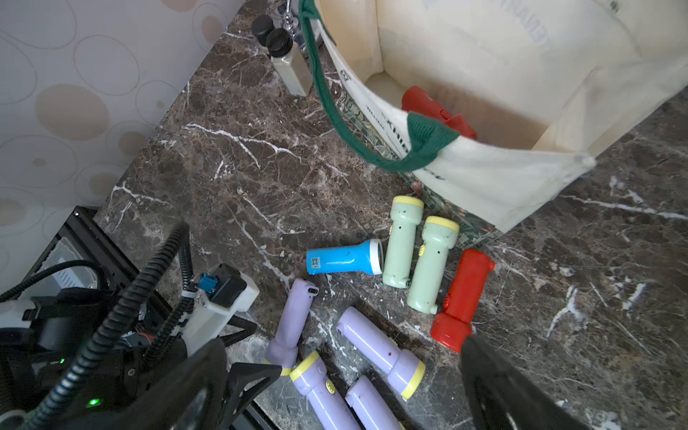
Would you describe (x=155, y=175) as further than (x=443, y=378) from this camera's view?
Yes

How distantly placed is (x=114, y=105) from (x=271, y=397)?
64.4 cm

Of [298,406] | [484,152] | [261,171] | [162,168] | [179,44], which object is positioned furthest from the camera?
[179,44]

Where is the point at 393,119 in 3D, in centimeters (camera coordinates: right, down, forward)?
(4.0, -6.8, 18.7)

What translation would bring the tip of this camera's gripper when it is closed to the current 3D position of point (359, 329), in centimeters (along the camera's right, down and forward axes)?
(2.2, 9.6, 23.0)

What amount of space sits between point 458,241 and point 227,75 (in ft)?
1.89

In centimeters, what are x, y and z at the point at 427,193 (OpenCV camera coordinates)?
(13.4, -3.0, 38.0)

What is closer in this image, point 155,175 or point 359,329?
point 359,329

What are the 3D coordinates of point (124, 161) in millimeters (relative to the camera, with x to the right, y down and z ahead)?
(-537, -119, 592)

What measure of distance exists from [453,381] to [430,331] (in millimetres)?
61

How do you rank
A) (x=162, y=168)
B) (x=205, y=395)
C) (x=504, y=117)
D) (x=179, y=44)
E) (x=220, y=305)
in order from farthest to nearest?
(x=179, y=44) > (x=162, y=168) > (x=504, y=117) > (x=220, y=305) > (x=205, y=395)

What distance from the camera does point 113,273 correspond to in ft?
1.57

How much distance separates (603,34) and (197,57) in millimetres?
760

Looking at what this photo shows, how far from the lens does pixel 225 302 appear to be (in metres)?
0.26

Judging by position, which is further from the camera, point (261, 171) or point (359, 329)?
point (261, 171)

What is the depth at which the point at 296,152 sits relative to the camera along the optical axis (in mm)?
456

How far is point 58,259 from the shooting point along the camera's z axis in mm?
525

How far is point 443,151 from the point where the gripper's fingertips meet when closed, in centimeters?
14.2

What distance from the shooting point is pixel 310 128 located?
46.1 cm

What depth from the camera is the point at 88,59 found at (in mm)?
466

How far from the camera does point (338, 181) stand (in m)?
0.42

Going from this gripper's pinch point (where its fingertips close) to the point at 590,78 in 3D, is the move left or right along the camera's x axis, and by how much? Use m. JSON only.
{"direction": "right", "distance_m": 0.152}

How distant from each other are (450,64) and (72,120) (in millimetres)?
714

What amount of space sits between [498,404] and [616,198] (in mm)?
413

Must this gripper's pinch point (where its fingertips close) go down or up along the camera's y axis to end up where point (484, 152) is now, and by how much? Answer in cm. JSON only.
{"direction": "up", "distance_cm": 8.9}

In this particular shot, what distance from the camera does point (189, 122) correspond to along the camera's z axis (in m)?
0.54

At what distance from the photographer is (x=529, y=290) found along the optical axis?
0.32 meters
